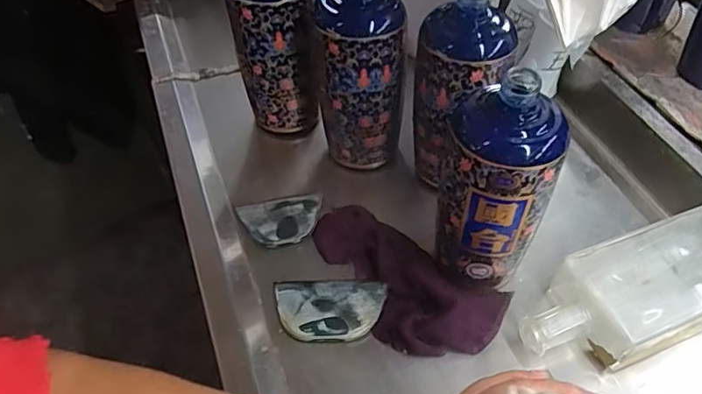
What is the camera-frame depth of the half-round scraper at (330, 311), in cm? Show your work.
Edges: (275, 302), (386, 298)
Physical size across the line of sight ≈ 9.3 cm
Size in pixels = sqrt((386 - 275)^2 + (302 - 298)^2) = 111 px
Focal length ≈ 530 px
Depth = focal length * physical size / size in pixels = 530 * 9.3 / 111 = 44.4 cm
